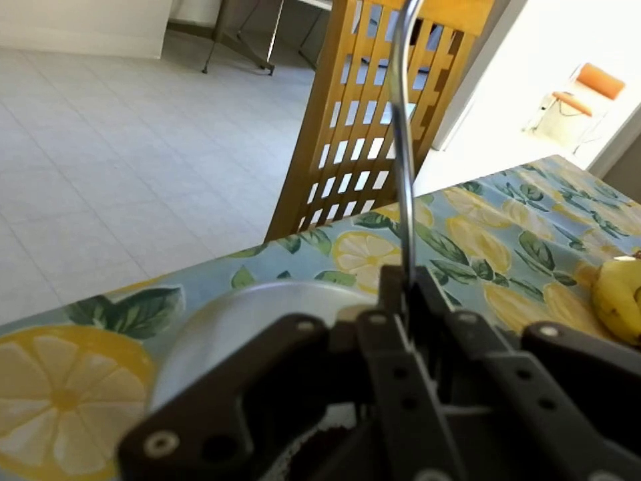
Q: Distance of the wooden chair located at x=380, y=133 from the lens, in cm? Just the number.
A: 86.5
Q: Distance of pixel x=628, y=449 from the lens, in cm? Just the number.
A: 10.0
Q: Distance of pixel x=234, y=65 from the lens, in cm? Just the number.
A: 287.7
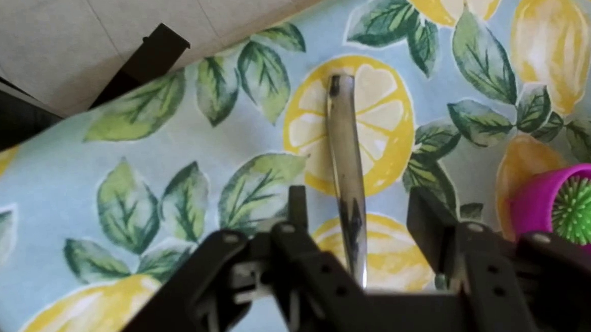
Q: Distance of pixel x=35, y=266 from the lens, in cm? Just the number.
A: 15.8
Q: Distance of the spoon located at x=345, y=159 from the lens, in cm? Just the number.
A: 19.0
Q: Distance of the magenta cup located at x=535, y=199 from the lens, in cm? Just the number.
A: 20.3
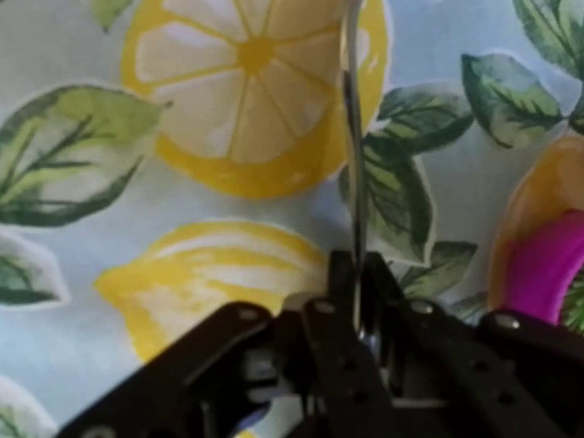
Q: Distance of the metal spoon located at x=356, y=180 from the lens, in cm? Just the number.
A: 16.5
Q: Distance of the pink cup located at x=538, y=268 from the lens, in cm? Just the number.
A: 17.2
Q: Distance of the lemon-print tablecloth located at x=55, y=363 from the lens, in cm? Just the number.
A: 15.3
